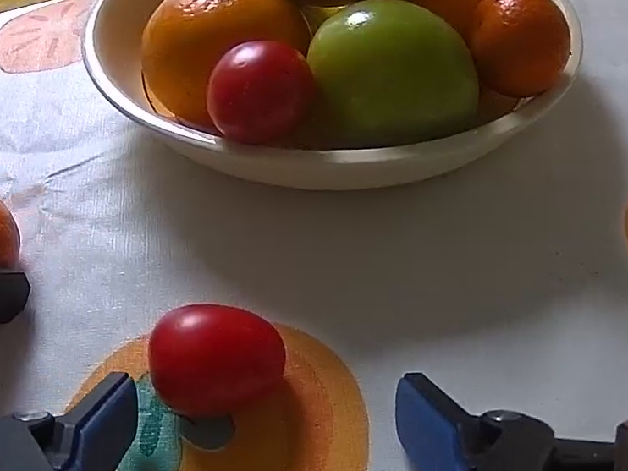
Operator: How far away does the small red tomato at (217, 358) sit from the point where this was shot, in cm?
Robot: 15.4 centimetres.
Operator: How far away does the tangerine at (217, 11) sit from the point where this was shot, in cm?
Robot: 20.3 centimetres.
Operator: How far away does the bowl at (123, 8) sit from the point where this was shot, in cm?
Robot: 26.4 centimetres.
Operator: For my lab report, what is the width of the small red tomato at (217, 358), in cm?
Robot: 3.5 centimetres.
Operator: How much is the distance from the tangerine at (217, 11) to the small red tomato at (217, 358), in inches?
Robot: 4.6 inches.
